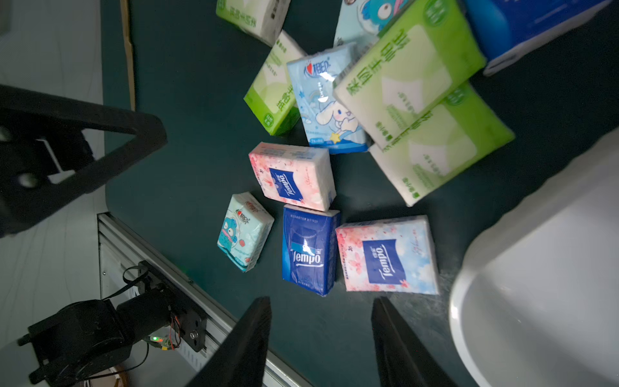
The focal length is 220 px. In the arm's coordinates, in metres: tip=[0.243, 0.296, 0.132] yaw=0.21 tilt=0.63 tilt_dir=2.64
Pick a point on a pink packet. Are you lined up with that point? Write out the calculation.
Pink packet: pixel (388, 257)
Where the gripper would land, going straight down: (375, 251)
Offset right in the picture ≈ 0.011 m
Offset up in the picture ≈ -0.003 m
Picture right, in the arm's axes = (cos(yaw), sin(yaw)) = (cos(0.21), sin(0.21)) = (0.978, 0.208)
Picture up, in the arm's axes = (-sin(yaw), cos(yaw)) = (-0.208, 0.978)
Move = offset right · picture right + offset up · picture up = 0.011 · (0.978, 0.208) + (-0.003) · (-0.208, 0.978) = (0.011, -0.001) m
Target = tip + move = (0.243, 0.296) + (0.011, -0.001) = (0.254, 0.295) m
Distance to move = √(0.011² + (-0.001)²) = 0.011 m
Lined up (within 0.02 m)? 0.011 < 0.02, so yes
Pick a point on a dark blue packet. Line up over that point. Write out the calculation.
Dark blue packet: pixel (309, 250)
Where the gripper would land, going straight down: (375, 251)
Offset right in the picture ≈ -0.060 m
Offset up in the picture ≈ -0.008 m
Picture right, in the arm's axes = (cos(yaw), sin(yaw)) = (cos(0.21), sin(0.21)) = (0.978, 0.208)
Picture up, in the arm's axes = (-sin(yaw), cos(yaw)) = (-0.208, 0.978)
Move = offset right · picture right + offset up · picture up = -0.060 · (0.978, 0.208) + (-0.008) · (-0.208, 0.978) = (-0.057, -0.020) m
Target = tip + move = (0.243, 0.296) + (-0.057, -0.020) = (0.186, 0.276) m
Distance to move = √((-0.057)² + (-0.020)²) = 0.060 m
Lined up before the move (within 0.02 m)? 0.060 ≥ 0.02, so no
